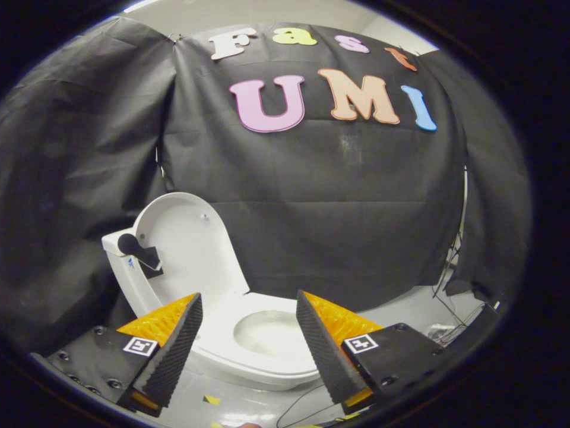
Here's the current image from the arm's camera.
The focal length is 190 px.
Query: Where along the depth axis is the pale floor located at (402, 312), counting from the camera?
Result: Depth: 0.81 m.
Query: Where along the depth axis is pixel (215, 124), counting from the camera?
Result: Depth: 0.71 m.
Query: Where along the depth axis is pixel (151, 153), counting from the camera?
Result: Depth: 0.62 m.
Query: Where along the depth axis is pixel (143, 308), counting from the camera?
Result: Depth: 0.32 m.
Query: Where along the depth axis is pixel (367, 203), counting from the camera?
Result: Depth: 0.75 m.
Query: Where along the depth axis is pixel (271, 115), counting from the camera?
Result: Depth: 0.68 m.
